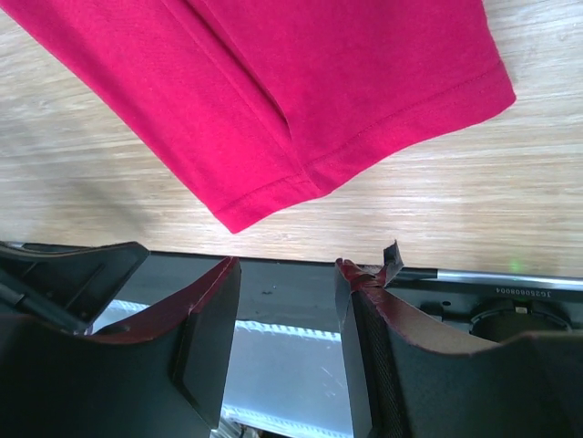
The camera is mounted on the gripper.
> How far from the tips of my gripper is the scarlet red t-shirt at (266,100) in millimeters?
roughly 109 mm
